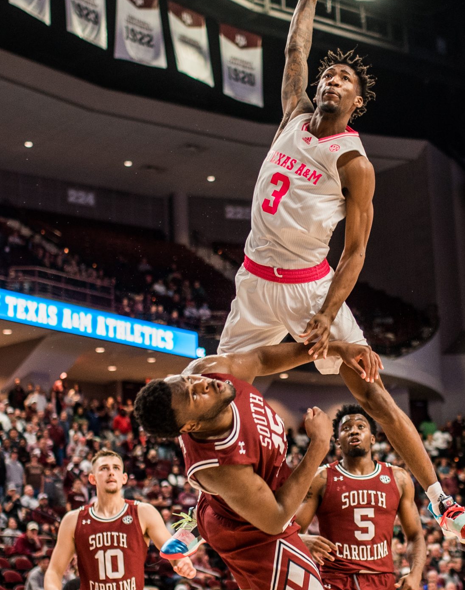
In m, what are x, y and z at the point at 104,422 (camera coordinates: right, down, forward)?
(-2.91, 2.88, 24.56)

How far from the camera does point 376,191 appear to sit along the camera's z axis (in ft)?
117

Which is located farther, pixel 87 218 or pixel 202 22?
pixel 87 218

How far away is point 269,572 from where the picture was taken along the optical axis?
14.7 feet

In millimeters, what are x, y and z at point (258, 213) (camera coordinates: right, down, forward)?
(136, -433, 5762)

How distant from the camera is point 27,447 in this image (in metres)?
19.9

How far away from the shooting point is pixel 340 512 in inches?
261

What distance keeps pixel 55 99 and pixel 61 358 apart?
666 centimetres

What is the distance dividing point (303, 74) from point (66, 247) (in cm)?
2523

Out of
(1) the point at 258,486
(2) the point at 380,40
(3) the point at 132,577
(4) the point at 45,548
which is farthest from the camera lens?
(2) the point at 380,40

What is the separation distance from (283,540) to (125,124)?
84.8 ft

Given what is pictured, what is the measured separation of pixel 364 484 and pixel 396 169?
28555 millimetres

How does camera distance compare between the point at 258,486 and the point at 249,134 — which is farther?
the point at 249,134

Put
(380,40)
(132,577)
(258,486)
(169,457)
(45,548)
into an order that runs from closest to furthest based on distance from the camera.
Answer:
(258,486) → (132,577) → (45,548) → (169,457) → (380,40)

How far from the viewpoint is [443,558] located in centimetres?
1896

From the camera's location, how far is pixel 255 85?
27.4 m

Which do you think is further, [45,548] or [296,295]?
[45,548]

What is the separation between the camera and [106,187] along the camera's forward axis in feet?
110

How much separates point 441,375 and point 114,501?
28.0 m

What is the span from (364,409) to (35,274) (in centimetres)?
2317

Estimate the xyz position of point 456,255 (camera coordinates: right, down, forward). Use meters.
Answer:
(7.16, -1.26, 34.70)

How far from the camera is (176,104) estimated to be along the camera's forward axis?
29737 millimetres

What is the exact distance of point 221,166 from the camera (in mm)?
32598
